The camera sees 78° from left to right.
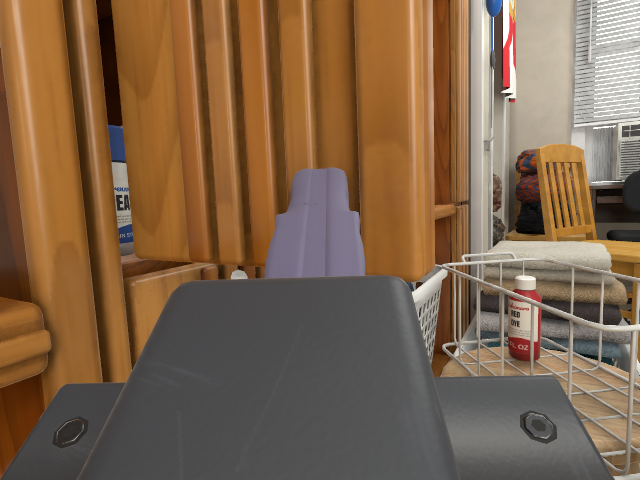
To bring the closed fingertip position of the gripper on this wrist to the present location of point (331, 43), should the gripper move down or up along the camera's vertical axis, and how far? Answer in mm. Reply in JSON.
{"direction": "up", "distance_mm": 75}

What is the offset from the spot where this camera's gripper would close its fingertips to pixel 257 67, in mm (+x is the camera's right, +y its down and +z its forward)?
(-34, -69, 43)

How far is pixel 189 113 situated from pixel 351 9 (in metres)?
0.11

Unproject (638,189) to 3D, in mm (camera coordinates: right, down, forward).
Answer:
(1506, -239, 1873)

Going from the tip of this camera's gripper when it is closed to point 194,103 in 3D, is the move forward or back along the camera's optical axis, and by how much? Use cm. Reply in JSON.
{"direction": "forward", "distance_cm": 6.9}

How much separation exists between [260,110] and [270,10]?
5.3 centimetres

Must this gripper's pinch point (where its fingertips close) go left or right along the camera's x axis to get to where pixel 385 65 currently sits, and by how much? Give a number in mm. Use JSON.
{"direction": "right", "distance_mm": 28}

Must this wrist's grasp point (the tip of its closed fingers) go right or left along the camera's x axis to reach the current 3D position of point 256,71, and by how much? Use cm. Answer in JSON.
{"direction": "left", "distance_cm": 3.4}

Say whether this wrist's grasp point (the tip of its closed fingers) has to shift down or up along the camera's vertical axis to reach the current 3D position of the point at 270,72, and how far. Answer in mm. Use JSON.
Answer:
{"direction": "up", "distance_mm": 67}

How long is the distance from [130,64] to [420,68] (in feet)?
0.67

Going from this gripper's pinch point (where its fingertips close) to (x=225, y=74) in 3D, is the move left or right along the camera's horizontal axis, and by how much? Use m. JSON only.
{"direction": "left", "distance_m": 0.053}

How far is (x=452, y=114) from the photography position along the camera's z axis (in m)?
1.32

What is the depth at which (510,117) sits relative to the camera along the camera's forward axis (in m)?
2.71

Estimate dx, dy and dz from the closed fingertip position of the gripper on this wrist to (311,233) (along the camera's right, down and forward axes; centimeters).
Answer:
(-0.3, 2.0, -4.6)

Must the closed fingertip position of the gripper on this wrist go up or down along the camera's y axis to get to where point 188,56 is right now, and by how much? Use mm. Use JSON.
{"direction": "up", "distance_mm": 86}

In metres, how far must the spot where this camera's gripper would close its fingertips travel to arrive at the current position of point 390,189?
0.03

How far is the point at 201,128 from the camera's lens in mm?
239

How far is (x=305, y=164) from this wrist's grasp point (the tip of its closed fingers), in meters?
0.04

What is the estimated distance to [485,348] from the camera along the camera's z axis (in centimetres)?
71.8

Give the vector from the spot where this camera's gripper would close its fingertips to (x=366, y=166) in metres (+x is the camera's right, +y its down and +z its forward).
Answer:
(0.021, -0.011, 0.014)
